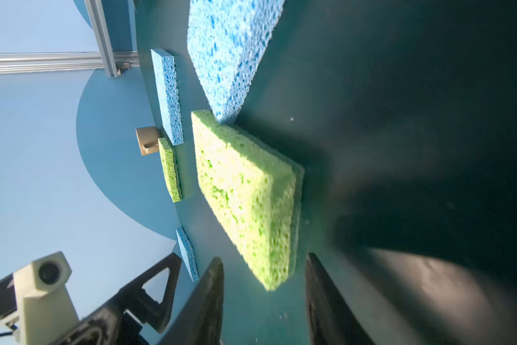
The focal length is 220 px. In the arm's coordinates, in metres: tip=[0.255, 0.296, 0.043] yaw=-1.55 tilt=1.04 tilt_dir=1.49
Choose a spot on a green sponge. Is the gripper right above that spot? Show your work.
Green sponge: pixel (247, 195)
Going straight down, the gripper lands at: (313, 235)
Offset right in the picture ≈ -0.027 m
Offset up in the picture ≈ 0.015 m
Picture right, in the arm's axes = (cos(yaw), sin(yaw)) = (cos(-1.55), sin(-1.55)) = (0.021, -1.000)
Picture up, in the arm's axes = (-sin(yaw), cos(yaw)) = (1.000, 0.021)
Move = offset right * picture right + offset up * picture up = -0.027 * (0.021, -1.000) + 0.015 * (1.000, 0.021) = (0.014, 0.027) m
Target = tip + move = (0.255, 0.296) + (0.014, 0.027) = (0.269, 0.323) m
Distance to move = sqrt(0.014^2 + 0.027^2) = 0.030 m
Lined up (within 0.02 m)? 0.030 >= 0.02, so no
